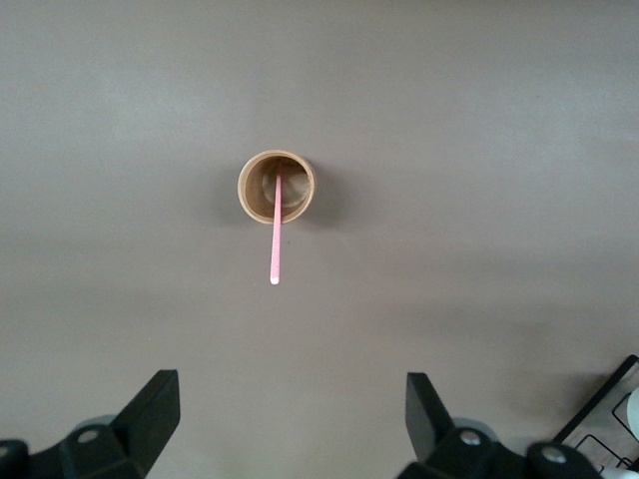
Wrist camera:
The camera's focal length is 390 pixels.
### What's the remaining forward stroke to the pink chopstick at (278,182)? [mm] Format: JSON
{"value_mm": 334}

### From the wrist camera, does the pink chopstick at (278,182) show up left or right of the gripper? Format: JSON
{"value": "left"}

